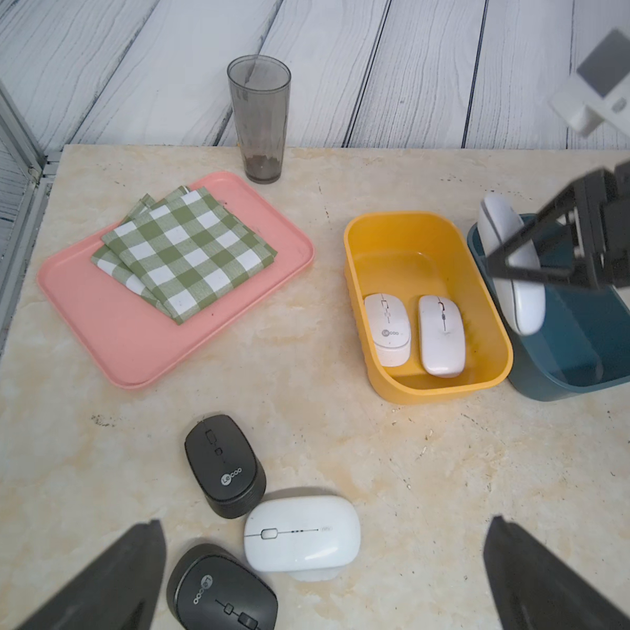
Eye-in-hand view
- Left or right of the gripper: the black mouse at (x=217, y=596)?
- Left
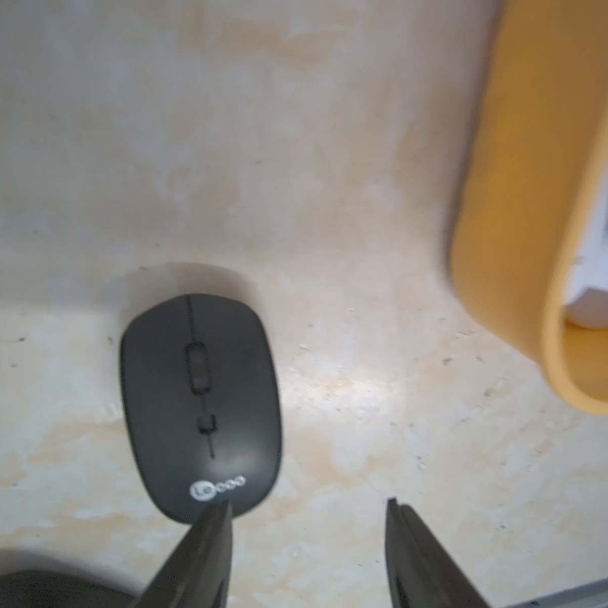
- Left or right of the gripper: the black mouse?
- Left
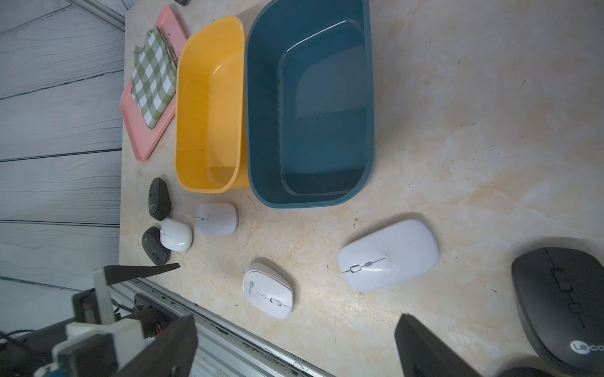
- Left or right of the gripper: the dark teal oval plastic box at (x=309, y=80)?
- Right
